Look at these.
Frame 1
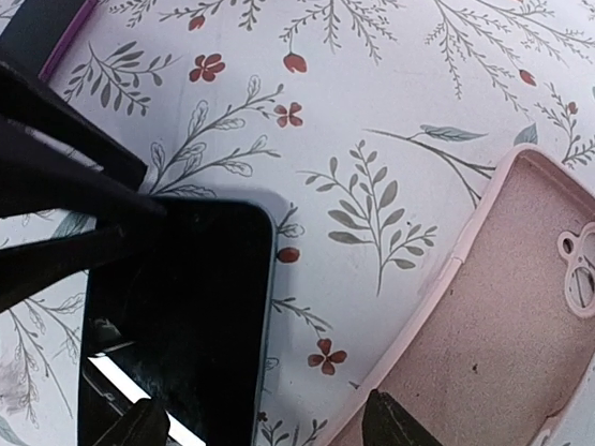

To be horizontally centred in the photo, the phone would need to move right.
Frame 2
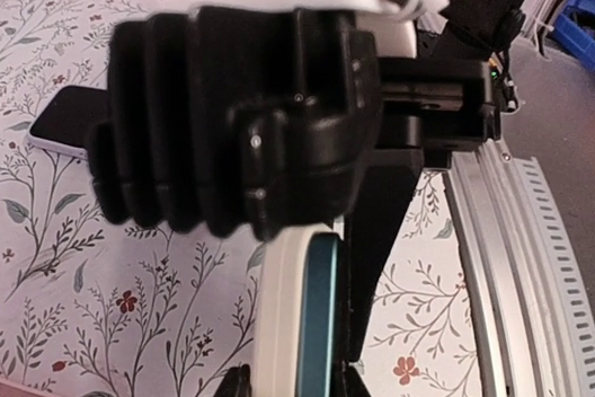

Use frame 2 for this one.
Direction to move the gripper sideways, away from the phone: right.
